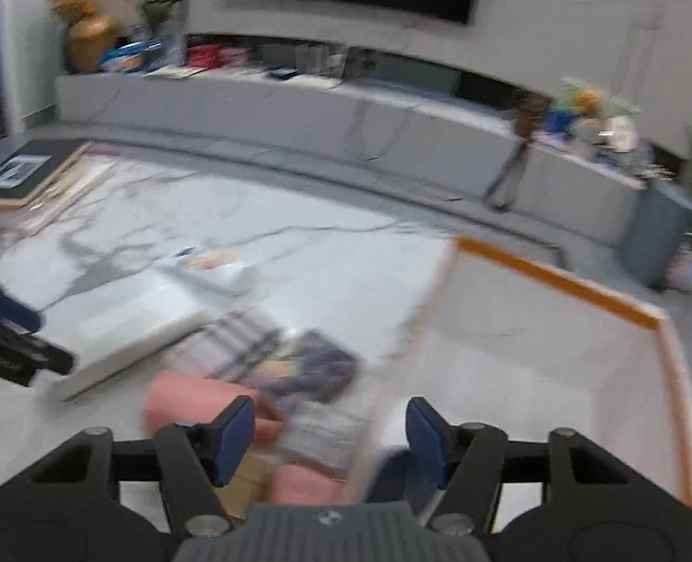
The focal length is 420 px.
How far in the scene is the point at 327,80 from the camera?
167.4 centimetres

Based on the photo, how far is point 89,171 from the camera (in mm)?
583

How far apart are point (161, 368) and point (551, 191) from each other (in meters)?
1.63

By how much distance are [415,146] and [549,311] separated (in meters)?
1.40

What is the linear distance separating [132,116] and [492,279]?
2.15 meters

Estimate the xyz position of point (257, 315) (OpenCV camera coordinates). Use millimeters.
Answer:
(-80, 31, 374)

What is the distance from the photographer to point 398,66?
5.567ft

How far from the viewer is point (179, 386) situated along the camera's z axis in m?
0.26

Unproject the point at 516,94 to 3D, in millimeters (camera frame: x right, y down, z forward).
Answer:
(756, -837, 1625)

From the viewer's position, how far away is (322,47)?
1.67 m

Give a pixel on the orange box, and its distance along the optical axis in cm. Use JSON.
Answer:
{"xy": [562, 279], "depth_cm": 32.4}

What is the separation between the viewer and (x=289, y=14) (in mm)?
1630

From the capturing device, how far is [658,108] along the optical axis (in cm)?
136.6

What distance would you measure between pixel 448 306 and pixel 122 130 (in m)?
2.14

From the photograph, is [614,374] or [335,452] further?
[614,374]

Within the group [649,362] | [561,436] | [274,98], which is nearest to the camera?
[561,436]

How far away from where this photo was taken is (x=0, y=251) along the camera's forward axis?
0.42 metres

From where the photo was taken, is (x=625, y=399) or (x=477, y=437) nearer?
(x=477, y=437)
